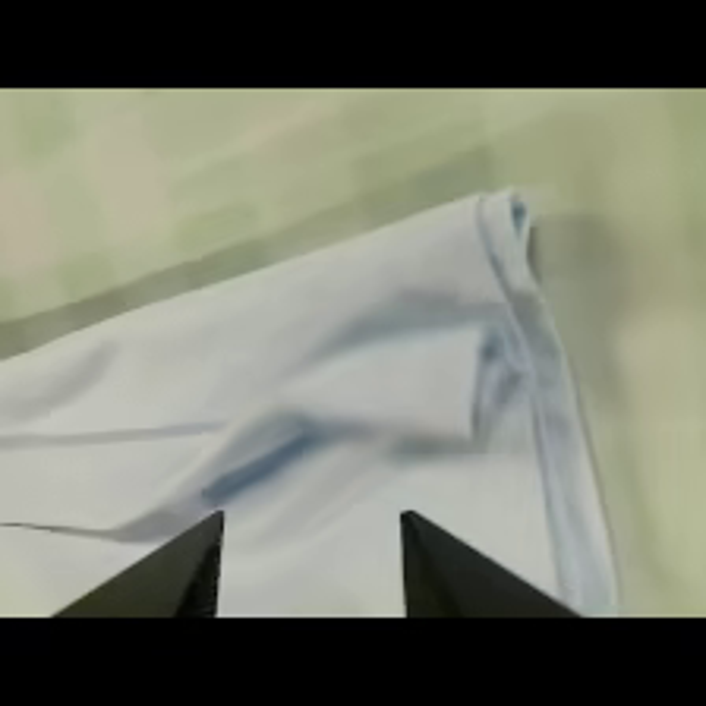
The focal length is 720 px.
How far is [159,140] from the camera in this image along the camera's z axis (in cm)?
25.1

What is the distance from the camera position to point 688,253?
15.7 cm

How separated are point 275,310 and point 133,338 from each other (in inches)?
3.17

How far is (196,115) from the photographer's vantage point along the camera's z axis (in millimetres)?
236

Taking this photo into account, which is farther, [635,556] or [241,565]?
[241,565]

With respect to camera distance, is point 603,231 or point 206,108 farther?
point 206,108

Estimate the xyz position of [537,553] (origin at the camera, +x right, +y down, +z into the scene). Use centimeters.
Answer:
(6.4, 4.5, 20.0)

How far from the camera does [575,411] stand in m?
0.183

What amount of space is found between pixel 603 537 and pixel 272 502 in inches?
4.67

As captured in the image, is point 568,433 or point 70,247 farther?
point 70,247

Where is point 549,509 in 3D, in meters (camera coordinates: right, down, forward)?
(0.065, 0.031, 0.194)

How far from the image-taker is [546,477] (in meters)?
0.192

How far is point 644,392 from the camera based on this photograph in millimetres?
171

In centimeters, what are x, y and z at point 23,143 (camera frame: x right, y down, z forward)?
(-11.8, -10.4, 30.2)

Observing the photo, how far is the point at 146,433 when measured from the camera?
0.994 feet

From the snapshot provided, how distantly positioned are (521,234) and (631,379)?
0.044m

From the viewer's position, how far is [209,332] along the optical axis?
25.8cm

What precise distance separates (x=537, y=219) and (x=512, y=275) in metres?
0.015

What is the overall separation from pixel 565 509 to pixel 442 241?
0.256 ft

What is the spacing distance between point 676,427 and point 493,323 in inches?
1.98

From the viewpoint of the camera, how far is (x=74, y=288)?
1.016ft
